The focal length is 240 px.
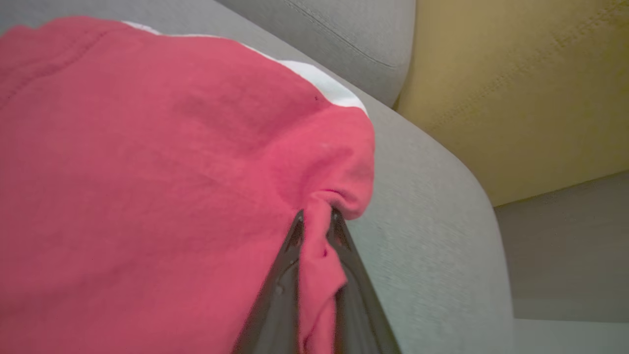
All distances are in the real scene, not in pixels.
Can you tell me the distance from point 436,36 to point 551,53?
20.7 cm

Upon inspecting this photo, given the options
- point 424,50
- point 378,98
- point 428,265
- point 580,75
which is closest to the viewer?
point 428,265

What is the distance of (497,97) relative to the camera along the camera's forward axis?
31.5 cm

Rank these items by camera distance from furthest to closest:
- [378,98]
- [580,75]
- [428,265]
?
[378,98] → [580,75] → [428,265]

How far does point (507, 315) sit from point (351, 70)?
13.90 inches

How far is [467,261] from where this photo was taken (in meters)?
0.226

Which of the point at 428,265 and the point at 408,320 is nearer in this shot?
the point at 408,320

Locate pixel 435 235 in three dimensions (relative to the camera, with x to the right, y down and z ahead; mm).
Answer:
(107, 34, 214)

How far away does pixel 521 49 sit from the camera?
278 millimetres

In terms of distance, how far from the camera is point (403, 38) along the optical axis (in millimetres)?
395

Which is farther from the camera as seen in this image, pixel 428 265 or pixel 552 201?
pixel 552 201

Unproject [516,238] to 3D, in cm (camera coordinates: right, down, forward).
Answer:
(40.7, 8.4, 47.9)

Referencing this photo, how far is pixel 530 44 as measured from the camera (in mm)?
270

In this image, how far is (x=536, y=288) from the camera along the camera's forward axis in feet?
1.411

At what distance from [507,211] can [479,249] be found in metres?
0.342

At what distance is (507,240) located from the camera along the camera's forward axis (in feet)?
1.610

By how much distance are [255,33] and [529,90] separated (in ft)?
1.076

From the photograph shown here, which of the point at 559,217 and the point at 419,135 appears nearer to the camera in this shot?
the point at 419,135

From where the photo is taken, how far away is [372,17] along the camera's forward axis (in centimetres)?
34.9

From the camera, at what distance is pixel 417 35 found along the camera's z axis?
1.541 feet

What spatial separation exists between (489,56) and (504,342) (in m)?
0.339

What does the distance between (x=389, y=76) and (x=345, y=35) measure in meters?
0.093

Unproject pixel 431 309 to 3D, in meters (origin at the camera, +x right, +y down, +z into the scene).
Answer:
(0.087, 0.084, 0.180)
